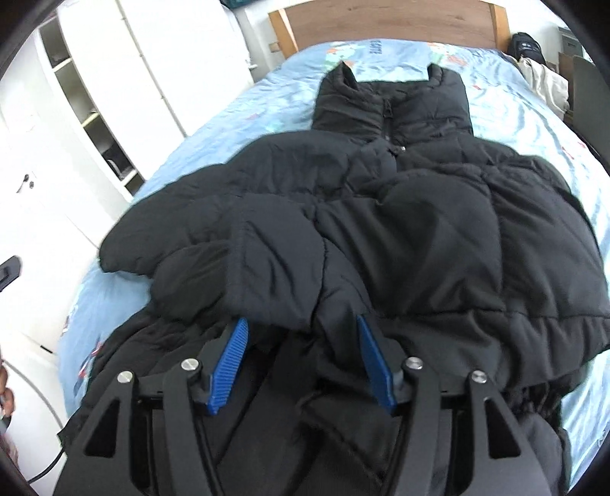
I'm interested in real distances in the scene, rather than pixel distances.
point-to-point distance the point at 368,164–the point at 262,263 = 18.9 cm
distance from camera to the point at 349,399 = 10.5 cm
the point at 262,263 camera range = 12.2 cm
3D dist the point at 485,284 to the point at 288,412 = 13.5 cm
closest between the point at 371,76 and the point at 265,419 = the point at 265,419
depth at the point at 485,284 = 10.3 cm
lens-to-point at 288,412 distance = 11.4 cm
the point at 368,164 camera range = 24.4 cm
